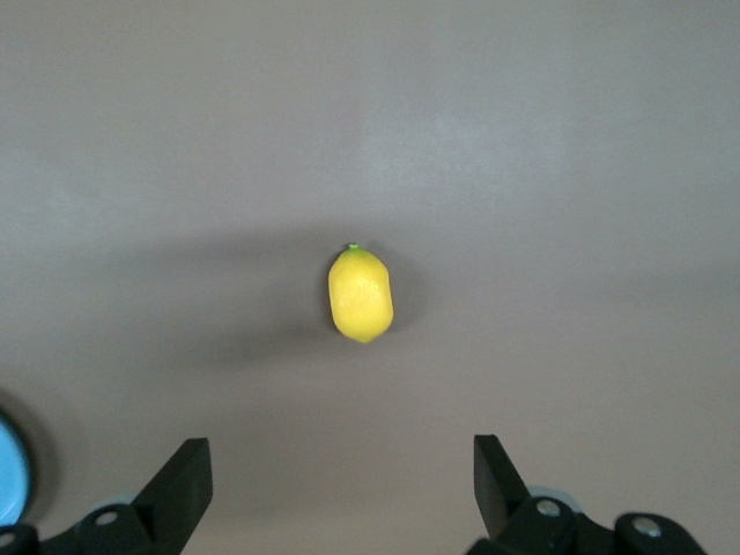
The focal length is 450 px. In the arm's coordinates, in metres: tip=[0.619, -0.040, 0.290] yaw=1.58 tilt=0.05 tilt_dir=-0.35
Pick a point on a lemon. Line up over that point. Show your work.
Lemon: pixel (361, 300)
Going straight down, the gripper lands at: (363, 301)
Gap right in the picture ≈ -0.002 m
Gap up in the picture ≈ 0.001 m
Picture right, in the arm's axes = (cos(yaw), sin(yaw)) = (cos(1.58), sin(1.58)) = (-0.009, 1.000)
Picture up, in the arm's axes = (-sin(yaw), cos(yaw)) = (-1.000, -0.009)
Move = gap right × picture right + gap up × picture up = -0.002 × (-0.009, 1.000) + 0.001 × (-1.000, -0.009) = (-0.001, -0.002) m
Goal = tip + move = (0.619, -0.040) + (-0.001, -0.002) = (0.618, -0.042) m
Length of the move = √((-0.001)² + (-0.002)²) = 0.002 m
Lined up to begin with (within 0.02 m)? 0.002 < 0.02, so yes
